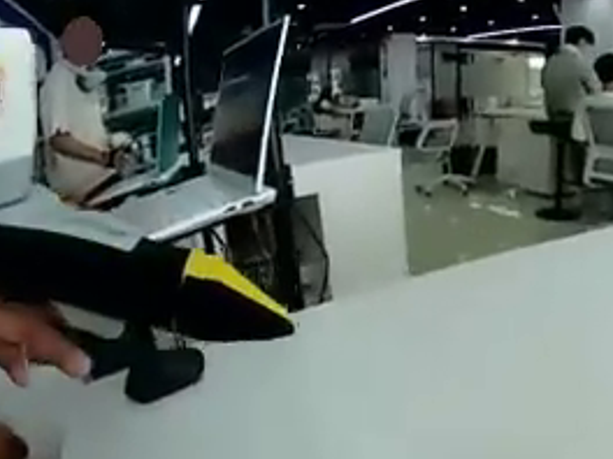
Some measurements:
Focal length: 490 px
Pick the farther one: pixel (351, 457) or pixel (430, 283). pixel (430, 283)
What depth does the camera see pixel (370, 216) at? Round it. 2.3 metres
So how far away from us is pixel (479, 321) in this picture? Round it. 0.6 metres
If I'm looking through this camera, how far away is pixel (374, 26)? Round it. 6.0 metres
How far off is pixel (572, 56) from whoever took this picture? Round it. 3.0 metres
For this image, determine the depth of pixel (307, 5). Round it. 5.7 metres
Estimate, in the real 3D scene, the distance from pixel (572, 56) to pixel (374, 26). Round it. 3.4 metres
